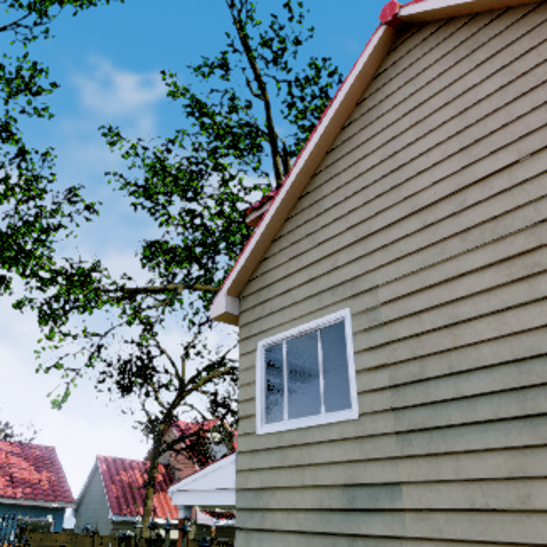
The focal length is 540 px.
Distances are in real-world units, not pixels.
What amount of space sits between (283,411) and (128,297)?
693 inches

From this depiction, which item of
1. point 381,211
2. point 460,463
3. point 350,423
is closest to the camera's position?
point 460,463

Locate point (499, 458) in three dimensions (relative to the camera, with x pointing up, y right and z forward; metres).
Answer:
(-1.66, 2.00, 5.43)

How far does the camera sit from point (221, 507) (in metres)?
9.38

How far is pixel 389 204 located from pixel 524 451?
10.6 feet

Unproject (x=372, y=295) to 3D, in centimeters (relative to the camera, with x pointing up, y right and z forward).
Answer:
(-25, 120, 712)

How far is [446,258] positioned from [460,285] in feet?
1.23

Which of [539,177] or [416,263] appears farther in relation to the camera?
[416,263]

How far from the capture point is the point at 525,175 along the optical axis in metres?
5.89

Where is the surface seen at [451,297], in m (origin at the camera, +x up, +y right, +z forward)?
(-0.22, 1.88, 6.21)

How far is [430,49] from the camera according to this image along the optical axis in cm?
741

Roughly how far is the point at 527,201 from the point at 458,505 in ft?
9.96

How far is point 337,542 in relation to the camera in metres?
6.60

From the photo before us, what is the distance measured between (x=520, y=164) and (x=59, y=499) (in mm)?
30080

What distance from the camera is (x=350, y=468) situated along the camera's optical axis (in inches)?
264

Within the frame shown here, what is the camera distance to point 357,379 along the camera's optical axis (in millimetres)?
6967

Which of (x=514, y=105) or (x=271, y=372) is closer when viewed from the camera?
(x=514, y=105)

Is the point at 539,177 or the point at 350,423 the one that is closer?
the point at 539,177

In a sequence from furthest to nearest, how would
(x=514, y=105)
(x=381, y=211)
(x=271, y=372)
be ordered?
(x=271, y=372) > (x=381, y=211) > (x=514, y=105)

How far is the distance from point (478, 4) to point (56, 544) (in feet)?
87.7

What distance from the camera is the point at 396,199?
7193 millimetres

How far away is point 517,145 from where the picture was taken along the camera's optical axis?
19.8 ft

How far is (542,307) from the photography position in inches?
215
